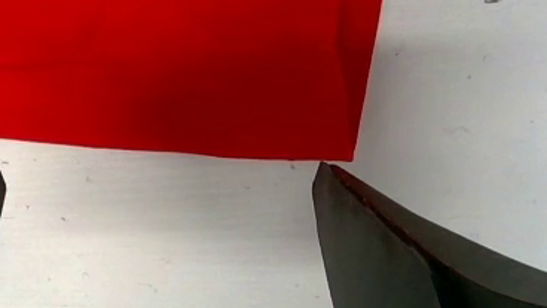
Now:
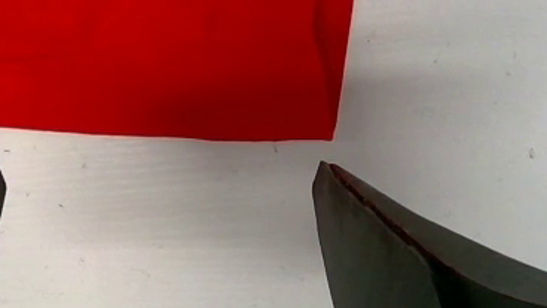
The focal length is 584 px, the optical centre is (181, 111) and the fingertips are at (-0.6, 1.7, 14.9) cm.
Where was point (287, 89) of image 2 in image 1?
[305, 106]
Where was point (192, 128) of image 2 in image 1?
[200, 144]
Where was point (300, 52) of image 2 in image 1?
[321, 67]
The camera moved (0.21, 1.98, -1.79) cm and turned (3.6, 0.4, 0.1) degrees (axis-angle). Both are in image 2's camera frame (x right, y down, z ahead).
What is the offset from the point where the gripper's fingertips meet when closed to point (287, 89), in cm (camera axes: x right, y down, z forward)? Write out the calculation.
Same point in image 1: (305, 106)
Lens distortion: small
With the camera's turn undone = (305, 106) rotated by (-3.6, -0.4, -0.1) degrees = (301, 142)
Disparity in y = 142 - 89 = 53 px
Pixels from centre = 142 - 111 = 31 px
Depth = (focal length * move down - pixels from centre * move ahead) / disparity = (584 * 1.98 - 31 * (-1.79)) / 53 = (1156.32 - (-55.49)) / 53 = 1211.81 / 53 = 22.9 cm
Right of the camera = (x - centre x) * depth / focal length = (287 - 181) * 22.9 / 584 = 4.2 cm
Down from the camera = (y - centre y) * depth / focal length = (89 - 111) * 22.9 / 584 = -0.9 cm
Offset = (right, down, depth) - fingertips = (4.2, -0.9, 22.9) - (-0.6, 1.7, 14.9) = (4.8, -2.6, 8.0) cm
Would closing now pinch that exact spot? no
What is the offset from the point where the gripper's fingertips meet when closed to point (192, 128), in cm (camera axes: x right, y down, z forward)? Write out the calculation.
Same point in image 1: (200, 144)
Lens distortion: small
With the camera's turn undone = (200, 144) rotated by (-3.6, -0.4, -0.1) degrees = (196, 181)
Disparity in y = 181 - 128 = 53 px
Pixels from centre = 181 - 111 = 70 px
Depth = (focal length * move down - pixels from centre * move ahead) / disparity = (584 * 1.98 - 70 * (-1.79)) / 53 = (1156.32 - (-125.3)) / 53 = 1281.62 / 53 = 24.2 cm
Right of the camera = (x - centre x) * depth / focal length = (192 - 181) * 24.2 / 584 = 0.5 cm
Down from the camera = (y - centre y) * depth / focal length = (128 - 111) * 24.2 / 584 = 0.7 cm
Offset = (right, down, depth) - fingertips = (0.5, 0.7, 24.2) - (-0.6, 1.7, 14.9) = (1.1, -1.0, 9.3) cm
Would closing now pinch that exact spot? no
